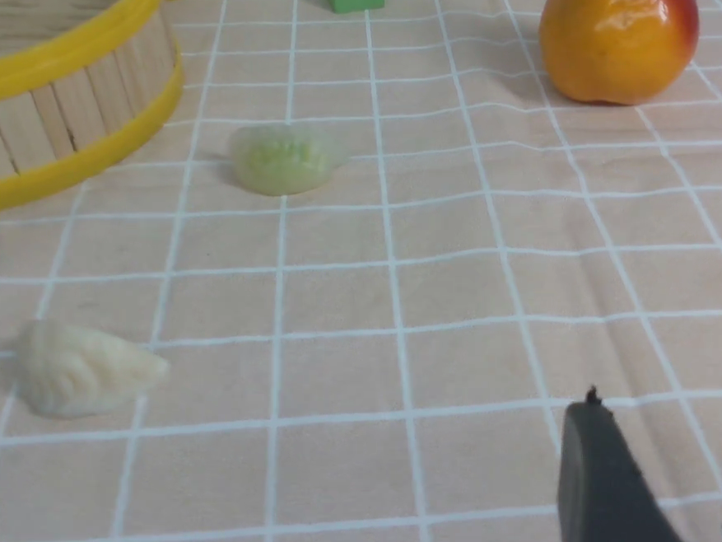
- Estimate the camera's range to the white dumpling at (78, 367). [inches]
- 10.5 in
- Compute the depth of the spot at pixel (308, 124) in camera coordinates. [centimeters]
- 40.8 cm
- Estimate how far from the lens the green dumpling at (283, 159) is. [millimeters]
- 356 mm
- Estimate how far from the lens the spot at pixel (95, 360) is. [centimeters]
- 26.7 cm
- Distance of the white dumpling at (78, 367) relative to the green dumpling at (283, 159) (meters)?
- 0.140 m
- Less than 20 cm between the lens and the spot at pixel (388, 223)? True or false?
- false
